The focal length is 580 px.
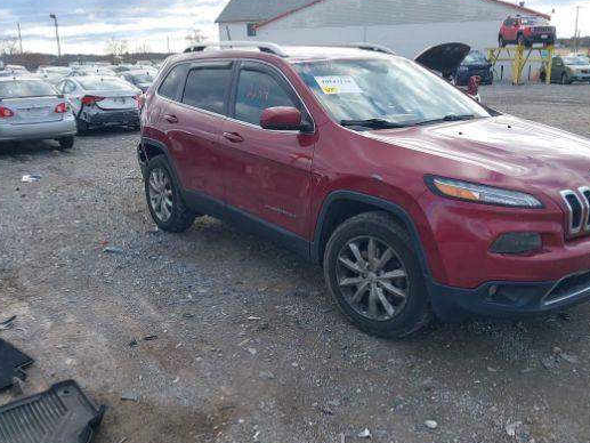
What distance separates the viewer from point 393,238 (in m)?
3.53

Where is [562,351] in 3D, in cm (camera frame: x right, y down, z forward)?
(172, 83, 368)

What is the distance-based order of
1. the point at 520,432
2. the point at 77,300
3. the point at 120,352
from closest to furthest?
1. the point at 520,432
2. the point at 120,352
3. the point at 77,300

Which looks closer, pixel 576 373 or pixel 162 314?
pixel 576 373

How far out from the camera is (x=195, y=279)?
5057mm

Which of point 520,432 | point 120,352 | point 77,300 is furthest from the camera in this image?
point 77,300

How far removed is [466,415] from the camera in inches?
124

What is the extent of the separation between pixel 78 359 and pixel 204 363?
84cm

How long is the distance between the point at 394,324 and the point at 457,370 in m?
0.47

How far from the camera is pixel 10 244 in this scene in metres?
6.10

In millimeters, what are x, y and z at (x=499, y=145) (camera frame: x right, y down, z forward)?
(1298, -482, 3654)

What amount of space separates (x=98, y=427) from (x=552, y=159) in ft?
9.86

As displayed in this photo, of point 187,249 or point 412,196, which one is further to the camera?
point 187,249

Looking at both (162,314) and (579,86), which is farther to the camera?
(579,86)

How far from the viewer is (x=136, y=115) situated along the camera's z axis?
13.8m

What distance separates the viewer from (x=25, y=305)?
4.65 meters

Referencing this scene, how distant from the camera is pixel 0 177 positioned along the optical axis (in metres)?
9.53

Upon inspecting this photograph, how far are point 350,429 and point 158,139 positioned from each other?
3.80 metres

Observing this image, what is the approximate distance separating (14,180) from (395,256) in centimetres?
758

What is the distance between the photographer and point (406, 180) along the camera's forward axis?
3.42 metres

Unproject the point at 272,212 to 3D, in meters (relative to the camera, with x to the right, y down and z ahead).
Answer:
(-0.18, -0.07, 4.50)

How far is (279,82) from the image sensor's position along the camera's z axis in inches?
175

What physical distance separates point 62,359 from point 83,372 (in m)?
0.27
